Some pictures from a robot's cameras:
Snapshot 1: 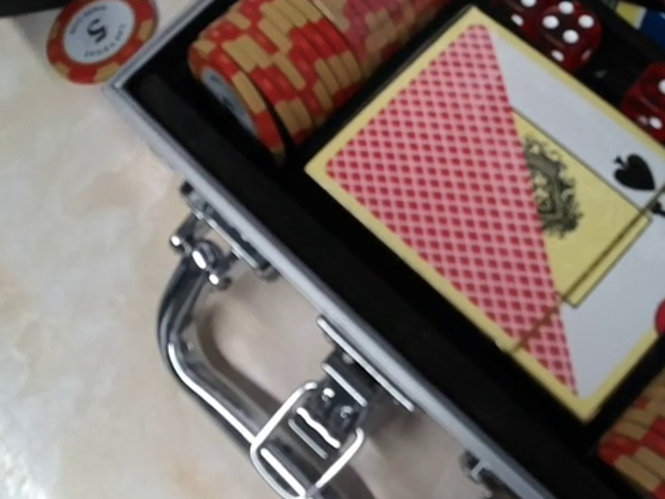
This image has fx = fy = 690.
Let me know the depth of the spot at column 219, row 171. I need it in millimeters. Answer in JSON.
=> {"result_mm": 165}
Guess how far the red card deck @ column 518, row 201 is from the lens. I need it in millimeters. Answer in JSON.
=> {"result_mm": 159}
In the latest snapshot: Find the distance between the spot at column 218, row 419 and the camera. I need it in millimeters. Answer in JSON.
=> {"result_mm": 171}
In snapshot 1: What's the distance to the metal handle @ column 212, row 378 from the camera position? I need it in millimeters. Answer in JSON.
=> {"result_mm": 176}
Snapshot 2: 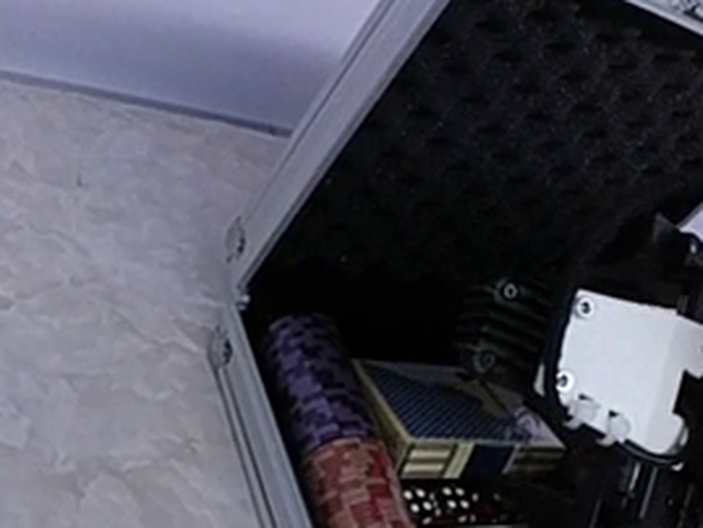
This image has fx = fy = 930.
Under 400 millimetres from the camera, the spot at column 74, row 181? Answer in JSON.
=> {"result": false}
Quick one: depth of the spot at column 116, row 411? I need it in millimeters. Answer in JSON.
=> {"result_mm": 377}
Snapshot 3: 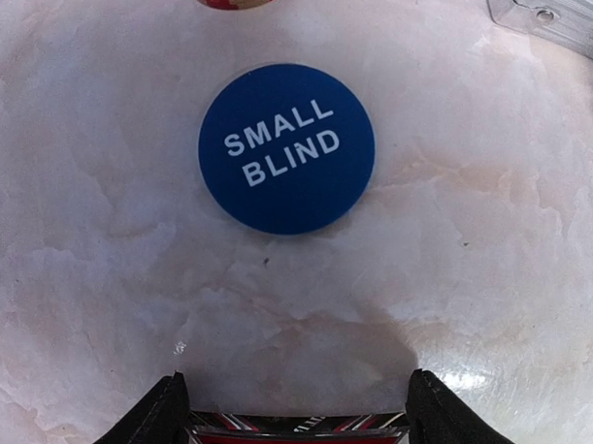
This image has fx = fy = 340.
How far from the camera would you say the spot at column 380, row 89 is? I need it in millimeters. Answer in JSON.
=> {"result_mm": 95}
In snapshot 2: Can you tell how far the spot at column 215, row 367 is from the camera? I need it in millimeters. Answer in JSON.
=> {"result_mm": 419}
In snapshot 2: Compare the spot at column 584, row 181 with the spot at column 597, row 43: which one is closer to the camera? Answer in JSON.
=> {"result": "spot at column 597, row 43"}
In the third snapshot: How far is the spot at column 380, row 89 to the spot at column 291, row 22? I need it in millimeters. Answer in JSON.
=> {"result_mm": 35}
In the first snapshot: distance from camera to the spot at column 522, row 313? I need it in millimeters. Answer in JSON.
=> {"result_mm": 151}
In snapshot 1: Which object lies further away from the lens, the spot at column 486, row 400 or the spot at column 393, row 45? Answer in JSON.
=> {"result": "spot at column 393, row 45"}
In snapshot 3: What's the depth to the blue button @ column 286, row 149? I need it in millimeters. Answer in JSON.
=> {"result_mm": 92}
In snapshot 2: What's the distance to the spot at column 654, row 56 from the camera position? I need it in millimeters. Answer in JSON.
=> {"result_mm": 336}
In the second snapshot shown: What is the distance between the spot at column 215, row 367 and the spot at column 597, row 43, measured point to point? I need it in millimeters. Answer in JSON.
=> {"result_mm": 220}
